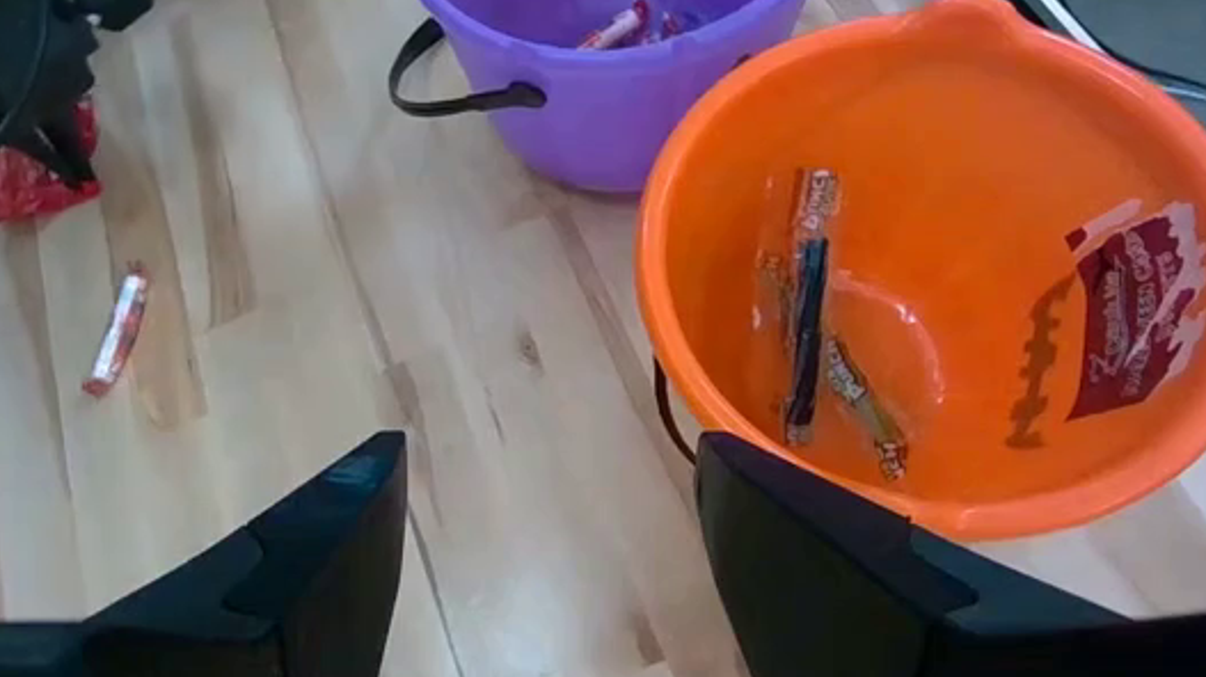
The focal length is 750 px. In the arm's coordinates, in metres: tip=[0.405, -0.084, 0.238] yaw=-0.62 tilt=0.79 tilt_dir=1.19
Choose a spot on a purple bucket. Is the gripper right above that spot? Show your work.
Purple bucket: at (586, 106)
Spot straight below the gripper: (651, 595)
Error right in the picture ≈ -0.007 m
Error up in the picture ≈ 0.171 m
Picture right, in the arm's axes = (cos(yaw), sin(yaw)) = (cos(-0.62), sin(-0.62)) = (0.814, -0.581)
Picture up, in the arm's axes = (-sin(yaw), cos(yaw)) = (0.581, 0.814)
Move = error right × picture right + error up × picture up = -0.007 × (0.814, -0.581) + 0.171 × (0.581, 0.814) = (0.094, 0.143) m
Target = tip + move = (0.405, -0.084) + (0.094, 0.143) = (0.499, 0.059) m
Distance to move = √(0.094² + 0.143²) = 0.171 m
Lined up (within 0.02 m)? 0.171 ≥ 0.02, so no
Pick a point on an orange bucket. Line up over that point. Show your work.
Orange bucket: at (1030, 289)
Spot straight below the gripper: (651, 595)
Error right in the picture ≈ 0.151 m
Error up in the picture ≈ 0.103 m
Picture right, in the arm's axes = (cos(yaw), sin(yaw)) = (cos(-0.62), sin(-0.62)) = (0.814, -0.581)
Picture up, in the arm's axes = (-sin(yaw), cos(yaw)) = (0.581, 0.814)
Move = error right × picture right + error up × picture up = 0.151 × (0.814, -0.581) + 0.103 × (0.581, 0.814) = (0.183, -0.004) m
Target = tip + move = (0.405, -0.084) + (0.183, -0.004) = (0.588, -0.088) m
Distance to move = √(0.183² + (-0.004)²) = 0.183 m
Lined up before moving (within 0.02 m)? 0.183 ≥ 0.02, so no
